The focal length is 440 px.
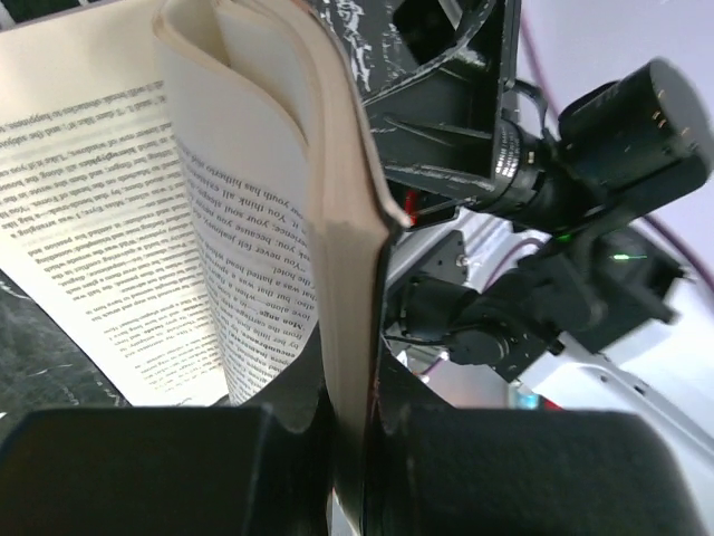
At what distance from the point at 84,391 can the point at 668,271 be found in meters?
0.367

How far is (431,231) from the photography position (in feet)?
1.516

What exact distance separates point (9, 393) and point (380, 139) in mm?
222

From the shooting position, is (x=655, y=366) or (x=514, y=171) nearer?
(x=514, y=171)

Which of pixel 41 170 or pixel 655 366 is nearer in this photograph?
pixel 41 170

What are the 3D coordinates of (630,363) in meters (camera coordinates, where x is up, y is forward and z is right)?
(-0.061, 0.286, 0.181)

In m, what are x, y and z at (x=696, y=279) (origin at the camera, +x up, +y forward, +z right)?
(-0.005, 0.287, 0.225)

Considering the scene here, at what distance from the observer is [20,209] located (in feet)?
0.673

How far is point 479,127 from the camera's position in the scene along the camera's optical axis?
19.3 cm

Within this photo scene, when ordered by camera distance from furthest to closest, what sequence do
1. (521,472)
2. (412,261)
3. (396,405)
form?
(412,261)
(396,405)
(521,472)

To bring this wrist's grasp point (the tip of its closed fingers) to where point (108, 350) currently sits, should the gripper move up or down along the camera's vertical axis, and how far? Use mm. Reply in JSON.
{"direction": "down", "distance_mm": 25}

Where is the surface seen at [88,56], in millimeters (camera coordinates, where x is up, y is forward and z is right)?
(107, 213, -133)

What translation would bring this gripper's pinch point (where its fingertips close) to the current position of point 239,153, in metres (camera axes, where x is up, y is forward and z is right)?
(0.063, 0.011, -0.042)

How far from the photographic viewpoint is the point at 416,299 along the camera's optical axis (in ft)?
1.369

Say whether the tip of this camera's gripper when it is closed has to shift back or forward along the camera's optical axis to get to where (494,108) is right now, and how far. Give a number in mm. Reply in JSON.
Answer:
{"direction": "forward", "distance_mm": 43}

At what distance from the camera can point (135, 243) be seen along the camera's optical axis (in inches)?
9.68

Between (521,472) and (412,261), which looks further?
(412,261)

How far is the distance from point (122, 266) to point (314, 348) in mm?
182

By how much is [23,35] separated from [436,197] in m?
0.207

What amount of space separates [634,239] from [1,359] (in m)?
0.364

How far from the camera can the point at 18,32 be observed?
190 mm

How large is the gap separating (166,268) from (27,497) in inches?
9.71

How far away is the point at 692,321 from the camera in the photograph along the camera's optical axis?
26.5 centimetres

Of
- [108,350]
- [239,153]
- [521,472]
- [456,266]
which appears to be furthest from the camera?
[456,266]

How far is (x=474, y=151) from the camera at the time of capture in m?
0.190

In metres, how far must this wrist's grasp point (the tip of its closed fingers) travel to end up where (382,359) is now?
0.046

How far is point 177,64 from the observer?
149 millimetres
